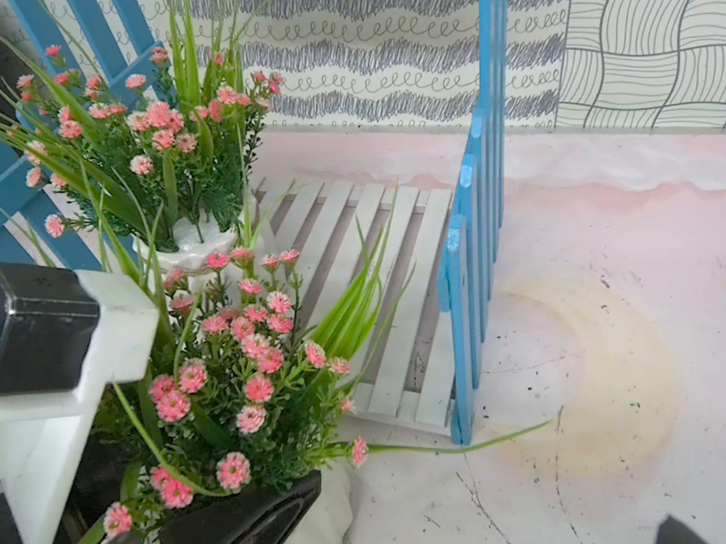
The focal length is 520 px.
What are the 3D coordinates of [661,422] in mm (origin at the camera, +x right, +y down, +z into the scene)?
(189, 88, 317)

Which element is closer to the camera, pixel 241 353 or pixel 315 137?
pixel 241 353

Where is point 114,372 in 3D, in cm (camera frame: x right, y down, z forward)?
(-8.1, 3.1, 17.7)

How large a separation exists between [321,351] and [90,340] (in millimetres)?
88

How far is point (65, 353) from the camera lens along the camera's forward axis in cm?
16.7

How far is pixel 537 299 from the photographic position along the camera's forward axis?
0.394 m

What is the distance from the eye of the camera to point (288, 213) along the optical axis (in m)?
0.493

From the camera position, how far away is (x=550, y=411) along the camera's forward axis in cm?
33.5

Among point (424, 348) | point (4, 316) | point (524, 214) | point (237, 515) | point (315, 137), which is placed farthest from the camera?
point (315, 137)

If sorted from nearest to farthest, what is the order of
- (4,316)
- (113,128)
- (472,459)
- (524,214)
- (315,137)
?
(4,316) → (113,128) → (472,459) → (524,214) → (315,137)

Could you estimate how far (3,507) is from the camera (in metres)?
0.192

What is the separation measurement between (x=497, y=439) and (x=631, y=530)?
0.280 feet

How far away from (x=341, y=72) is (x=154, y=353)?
1.386 feet

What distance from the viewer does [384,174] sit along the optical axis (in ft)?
1.702

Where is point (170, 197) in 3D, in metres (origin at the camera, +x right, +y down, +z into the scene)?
(-0.109, -0.040, 0.302)

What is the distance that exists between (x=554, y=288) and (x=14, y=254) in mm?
375

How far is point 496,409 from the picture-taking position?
0.341 metres

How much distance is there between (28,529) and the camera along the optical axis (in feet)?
0.603

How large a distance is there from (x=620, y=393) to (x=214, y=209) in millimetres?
284

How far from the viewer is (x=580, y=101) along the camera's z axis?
1.710 feet

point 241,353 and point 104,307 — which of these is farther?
point 241,353

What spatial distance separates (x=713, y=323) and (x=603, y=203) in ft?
0.444
